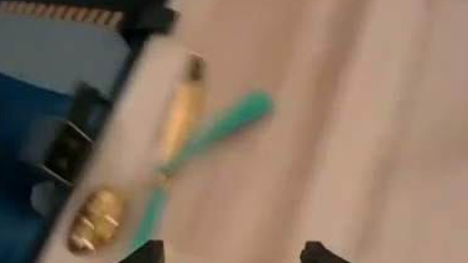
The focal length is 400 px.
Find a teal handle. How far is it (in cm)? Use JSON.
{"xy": [251, 108], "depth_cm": 30.9}
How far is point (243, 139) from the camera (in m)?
0.308
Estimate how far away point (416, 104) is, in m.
0.273
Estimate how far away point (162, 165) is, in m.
0.324
